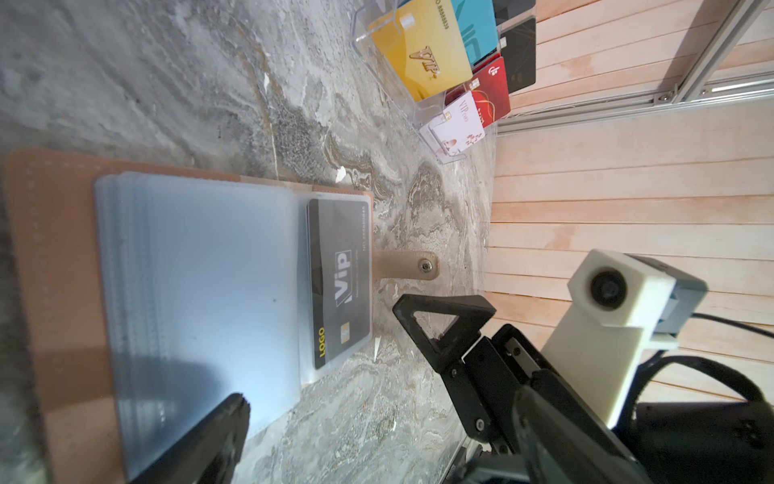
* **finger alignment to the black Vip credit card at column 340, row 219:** 0.020 metres left / 0.031 metres up
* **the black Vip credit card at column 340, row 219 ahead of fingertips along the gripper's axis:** 0.088 metres
